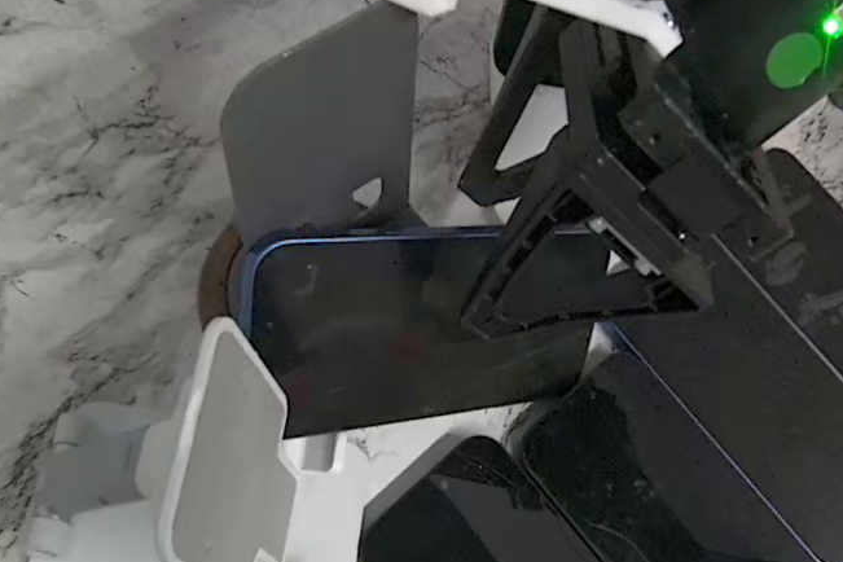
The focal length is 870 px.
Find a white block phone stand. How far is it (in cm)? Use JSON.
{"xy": [192, 514], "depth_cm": 22.7}
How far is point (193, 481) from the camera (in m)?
0.23
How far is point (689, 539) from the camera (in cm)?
34.9
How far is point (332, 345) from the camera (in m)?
0.31
